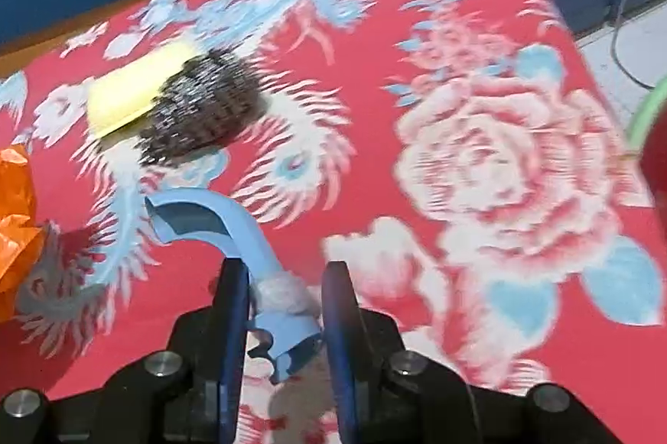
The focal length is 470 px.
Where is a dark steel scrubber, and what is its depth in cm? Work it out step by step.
Location: (205, 105)
Opposite edges: (144, 125), (257, 78)
Size in pixels = sqrt((257 - 144)^2 + (125 - 78)^2) = 122 px
True size: about 6.4 cm
Distance from the camera = focal length * true size / size in pixels = 470 * 6.4 / 122 = 24.7 cm
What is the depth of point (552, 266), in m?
0.153
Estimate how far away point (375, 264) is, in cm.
17.9
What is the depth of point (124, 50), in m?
0.359
